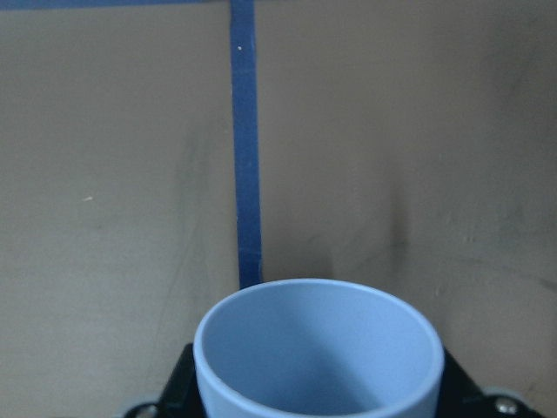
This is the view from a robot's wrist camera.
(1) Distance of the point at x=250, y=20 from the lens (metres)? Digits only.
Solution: 0.187
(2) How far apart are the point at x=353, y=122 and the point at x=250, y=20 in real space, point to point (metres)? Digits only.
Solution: 0.067
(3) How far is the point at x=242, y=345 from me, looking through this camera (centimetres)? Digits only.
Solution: 15.6
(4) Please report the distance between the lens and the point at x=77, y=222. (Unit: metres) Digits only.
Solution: 0.196
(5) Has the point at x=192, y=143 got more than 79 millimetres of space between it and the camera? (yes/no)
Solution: Yes
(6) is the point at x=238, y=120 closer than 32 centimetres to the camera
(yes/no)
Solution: Yes
